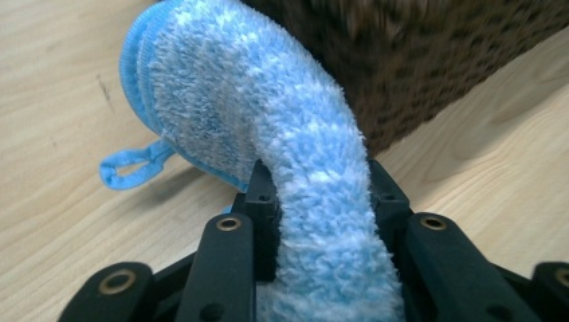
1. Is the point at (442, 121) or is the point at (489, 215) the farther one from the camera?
point at (442, 121)
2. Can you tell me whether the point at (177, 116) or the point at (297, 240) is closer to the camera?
point at (297, 240)
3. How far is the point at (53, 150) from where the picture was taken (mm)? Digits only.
192
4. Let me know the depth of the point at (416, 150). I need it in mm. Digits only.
189
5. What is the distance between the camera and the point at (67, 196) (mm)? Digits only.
176
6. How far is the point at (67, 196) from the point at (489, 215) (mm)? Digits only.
252
